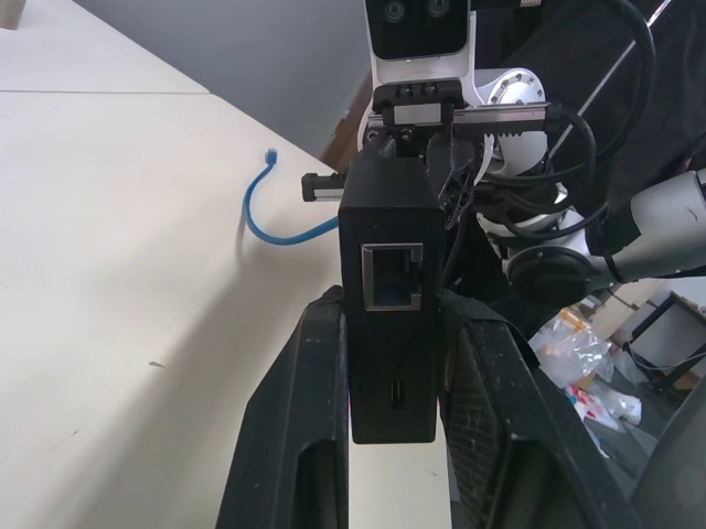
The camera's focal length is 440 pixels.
the spot at 265,304 camera depth - 0.279 m.
the spot at 429,116 distance from lens - 0.168 m.
farther of the spot at 98,430 and the spot at 196,233 - The spot at 196,233.
estimated 3D distance, the spot at 98,430 to the spot at 51,268 - 0.091 m.
the spot at 665,197 camera depth - 0.304 m.
the spot at 502,213 z distance from camera - 0.320 m.
camera range to the spot at 51,268 - 0.206 m.
